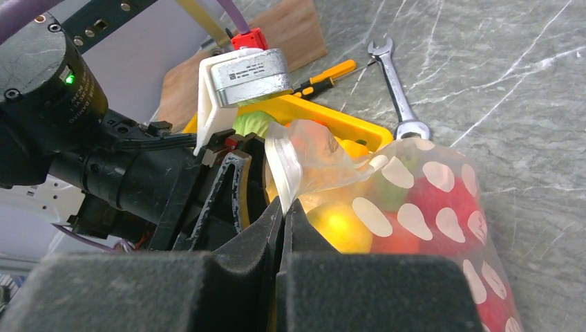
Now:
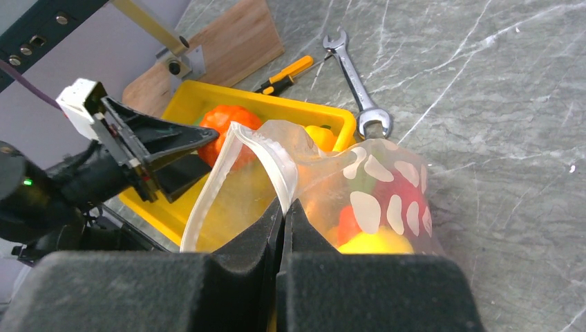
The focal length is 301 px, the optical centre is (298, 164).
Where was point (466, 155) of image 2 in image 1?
[506, 179]
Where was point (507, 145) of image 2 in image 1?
[553, 174]
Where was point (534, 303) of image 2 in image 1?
out of view
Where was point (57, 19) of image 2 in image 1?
[121, 5]
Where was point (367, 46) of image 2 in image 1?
[413, 56]
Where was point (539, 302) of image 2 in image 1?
out of view
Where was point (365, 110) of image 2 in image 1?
[404, 121]
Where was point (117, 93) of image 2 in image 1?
[159, 77]
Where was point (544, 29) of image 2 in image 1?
out of view
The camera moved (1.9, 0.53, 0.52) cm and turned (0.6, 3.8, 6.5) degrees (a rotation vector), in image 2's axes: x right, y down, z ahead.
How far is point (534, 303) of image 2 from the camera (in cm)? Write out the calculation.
Match in image 1: out of view, so can't triangulate
Depth by eye ≈ 26.7 cm
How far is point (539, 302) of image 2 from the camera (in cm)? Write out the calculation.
Match in image 1: out of view, so can't triangulate
Depth by eye ≈ 26.6 cm
